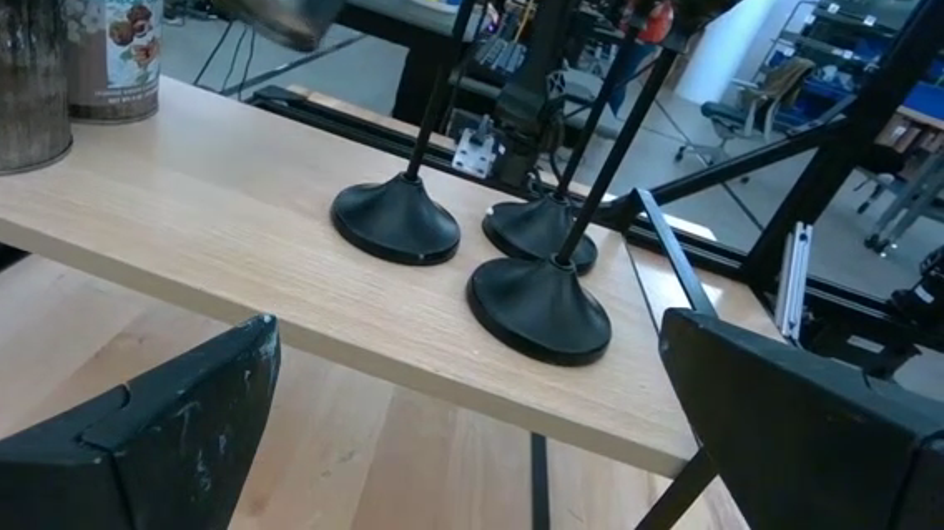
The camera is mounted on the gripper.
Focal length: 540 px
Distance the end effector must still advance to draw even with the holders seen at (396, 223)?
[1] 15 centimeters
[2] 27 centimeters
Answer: [1] 15 centimeters
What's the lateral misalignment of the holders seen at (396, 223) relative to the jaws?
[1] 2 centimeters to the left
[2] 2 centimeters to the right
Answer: [1] 2 centimeters to the left
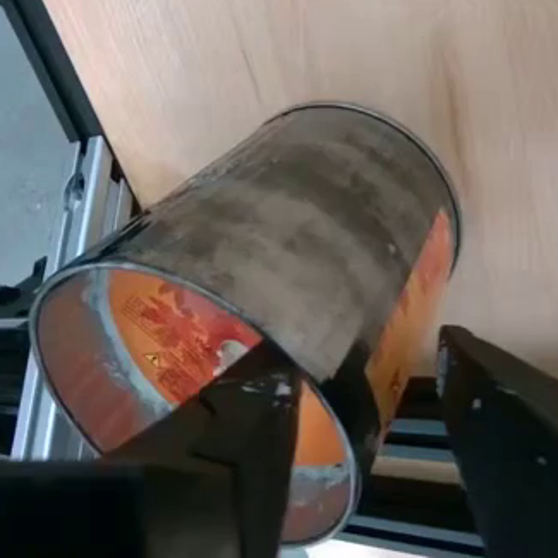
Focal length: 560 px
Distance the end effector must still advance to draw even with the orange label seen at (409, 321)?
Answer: 2 centimeters
